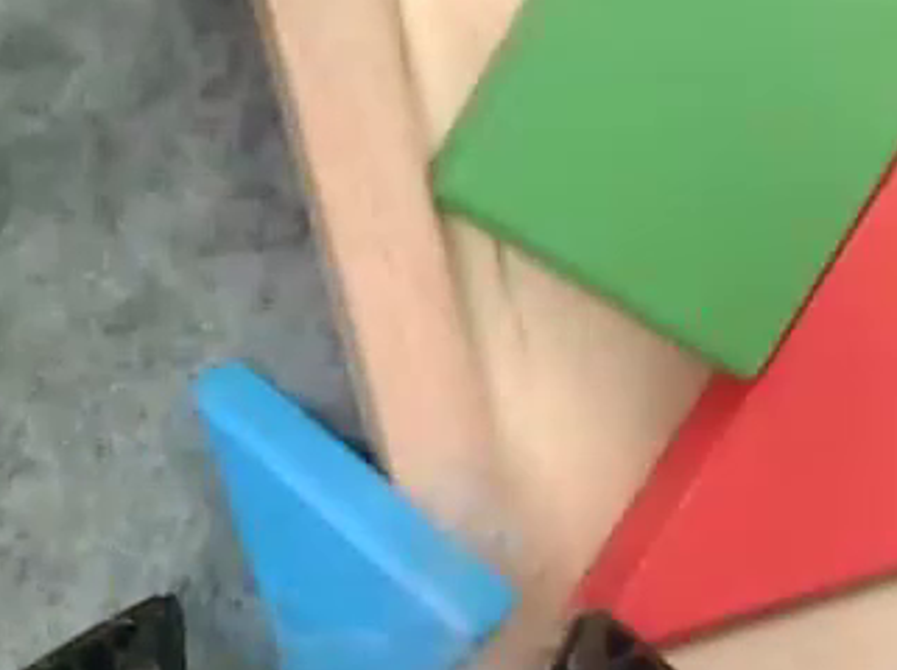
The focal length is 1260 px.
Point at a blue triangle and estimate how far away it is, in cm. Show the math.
Location: (328, 542)
Opposite edges: (257, 594), (445, 531)
Apparent size = sqrt((445 - 257)^2 + (594 - 531)^2) = 198 px
Physical size ≈ 2.0 cm
Distance from the camera = focal length * physical size / apparent size = 1260 * 2.0 / 198 = 12.7 cm
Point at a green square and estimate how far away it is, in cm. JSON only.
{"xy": [702, 82], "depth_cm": 11.7}
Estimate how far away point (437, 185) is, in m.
0.119
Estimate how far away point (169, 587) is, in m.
0.132
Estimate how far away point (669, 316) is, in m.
0.121
